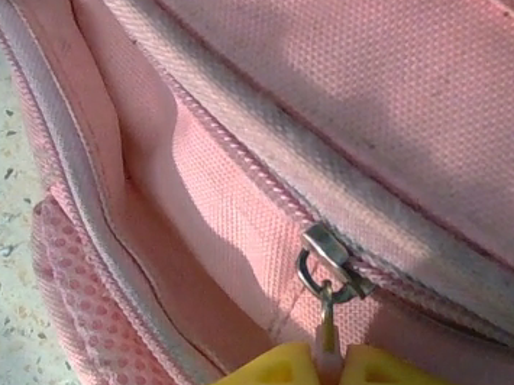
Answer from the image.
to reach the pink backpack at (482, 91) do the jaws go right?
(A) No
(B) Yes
B
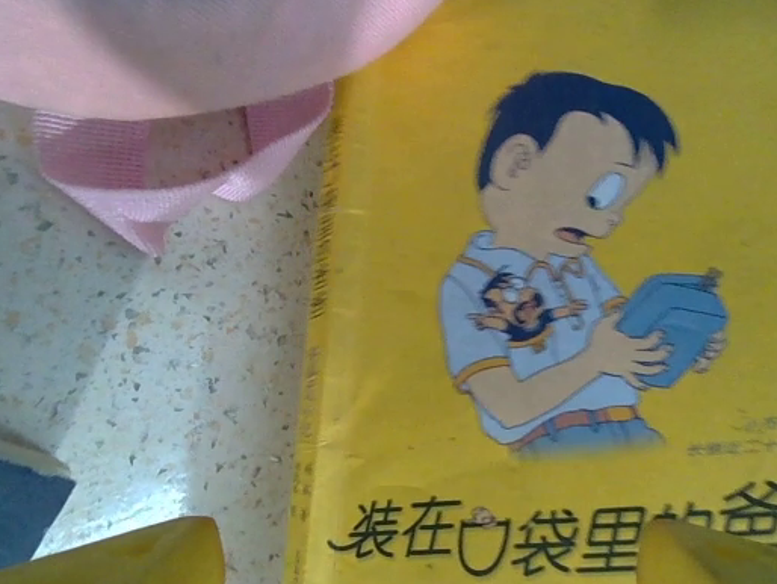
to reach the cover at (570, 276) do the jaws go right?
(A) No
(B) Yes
B
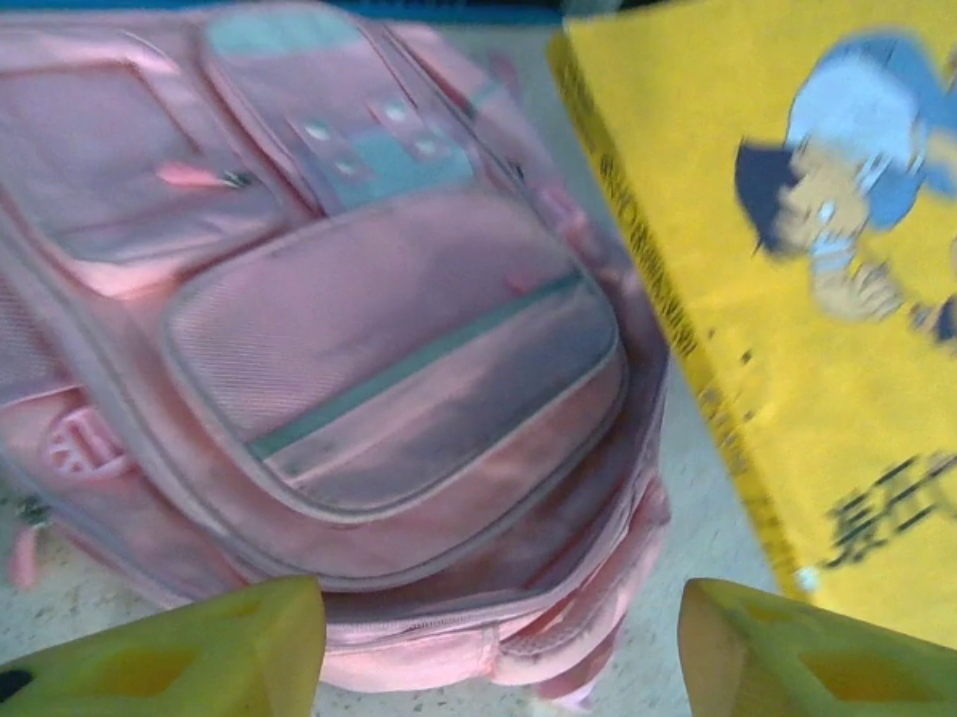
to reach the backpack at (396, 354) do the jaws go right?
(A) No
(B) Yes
A
